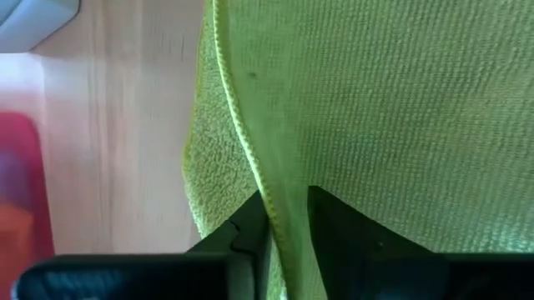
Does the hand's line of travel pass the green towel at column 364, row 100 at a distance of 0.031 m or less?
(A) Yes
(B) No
(B) No

